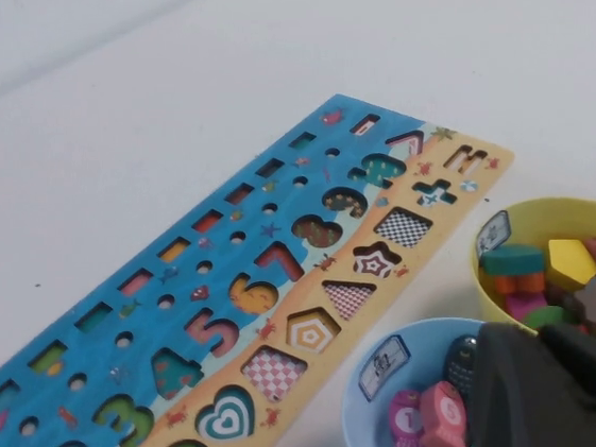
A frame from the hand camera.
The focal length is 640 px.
What's the distance between the surface at (98,298) and the light blue bowl located at (370,394)? Use a full sentence. -> The actual distance between the surface at (98,298) and the light blue bowl located at (370,394) is close to 20.8 cm.
how much further back is the surface at (524,67) compared to the light blue bowl located at (370,394)
Use a full sentence. -> From the camera, the surface at (524,67) is more distant than the light blue bowl located at (370,394) by 26.0 cm.
From the viewpoint of this shot, is the surface at (181,208) under 30 cm away? Yes or no? -> no
